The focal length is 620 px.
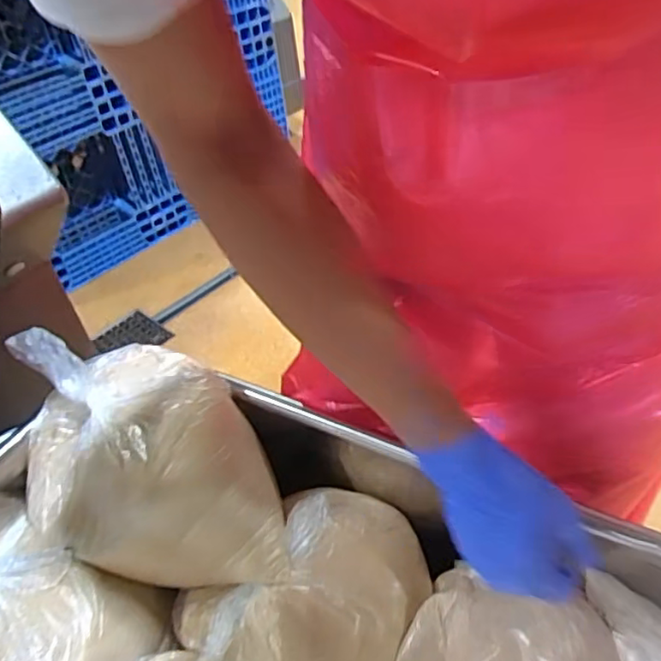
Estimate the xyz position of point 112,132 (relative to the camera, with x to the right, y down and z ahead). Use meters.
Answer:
(-0.705, -0.641, 2.049)

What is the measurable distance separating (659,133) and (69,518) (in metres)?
0.604

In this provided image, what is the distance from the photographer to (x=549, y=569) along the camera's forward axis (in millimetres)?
446

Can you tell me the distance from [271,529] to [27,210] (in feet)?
1.546

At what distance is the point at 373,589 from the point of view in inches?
22.68

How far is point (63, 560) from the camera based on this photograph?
1.977ft

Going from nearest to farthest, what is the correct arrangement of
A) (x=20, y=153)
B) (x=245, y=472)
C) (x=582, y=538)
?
(x=582, y=538) → (x=245, y=472) → (x=20, y=153)

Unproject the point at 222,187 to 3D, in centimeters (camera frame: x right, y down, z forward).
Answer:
(-6.2, -8.2, 35.8)

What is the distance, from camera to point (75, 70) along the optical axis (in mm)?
1983

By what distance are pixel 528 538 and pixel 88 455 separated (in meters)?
0.430

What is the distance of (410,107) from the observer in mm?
313

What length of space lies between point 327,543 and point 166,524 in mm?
155

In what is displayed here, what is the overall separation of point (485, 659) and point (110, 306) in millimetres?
1859

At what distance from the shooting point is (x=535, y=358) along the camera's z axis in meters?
0.476

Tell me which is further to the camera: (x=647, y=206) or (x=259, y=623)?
(x=259, y=623)

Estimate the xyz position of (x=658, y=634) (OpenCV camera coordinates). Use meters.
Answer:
(0.267, 0.248, 0.485)

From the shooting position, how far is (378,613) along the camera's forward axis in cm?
56.6

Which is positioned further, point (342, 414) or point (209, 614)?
point (342, 414)

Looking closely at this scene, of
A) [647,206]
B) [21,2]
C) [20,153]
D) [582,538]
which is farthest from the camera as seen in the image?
[21,2]

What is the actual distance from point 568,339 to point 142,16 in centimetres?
34.9

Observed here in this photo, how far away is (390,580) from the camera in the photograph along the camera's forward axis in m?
0.587

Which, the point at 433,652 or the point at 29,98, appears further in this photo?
the point at 29,98

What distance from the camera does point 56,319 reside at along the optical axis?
3.229 feet
